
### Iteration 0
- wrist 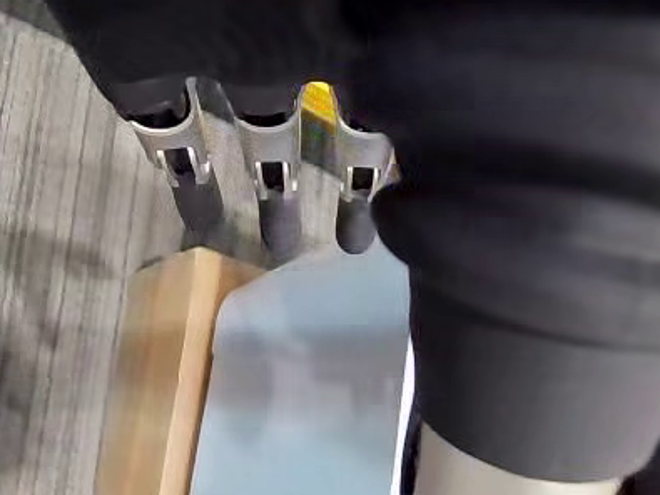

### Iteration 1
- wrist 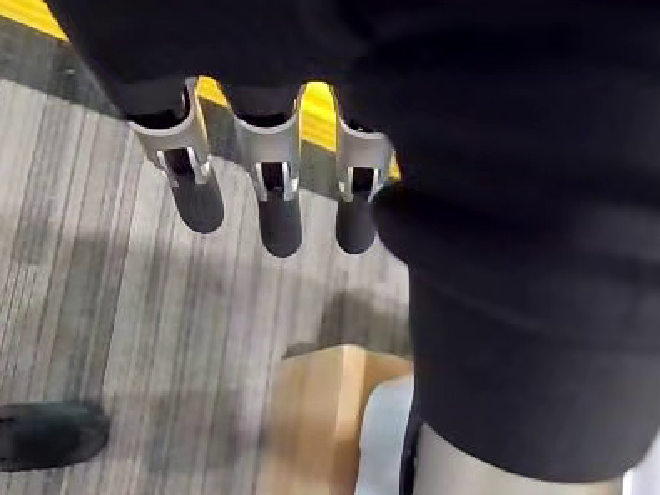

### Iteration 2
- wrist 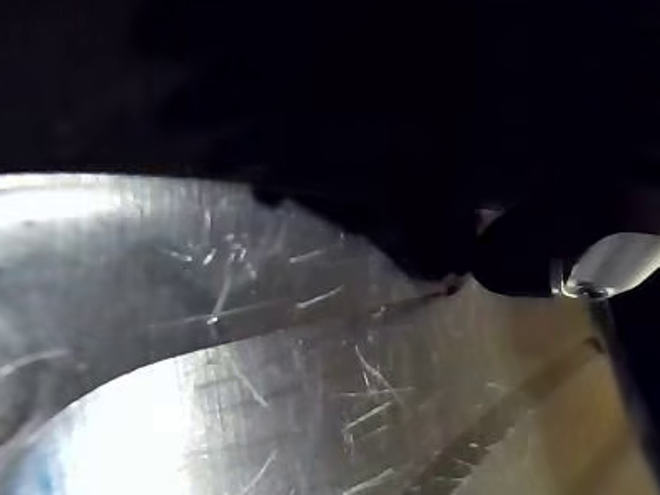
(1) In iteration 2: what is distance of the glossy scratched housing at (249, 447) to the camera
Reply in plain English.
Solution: It's roughly 86 millimetres from the lens.
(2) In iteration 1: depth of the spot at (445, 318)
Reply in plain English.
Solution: Roughly 63 millimetres from the viewpoint.
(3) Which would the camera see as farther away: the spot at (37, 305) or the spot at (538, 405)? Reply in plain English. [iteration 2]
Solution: The spot at (538, 405) is the more distant one.
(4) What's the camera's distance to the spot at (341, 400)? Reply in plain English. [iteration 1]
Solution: Roughly 542 millimetres.
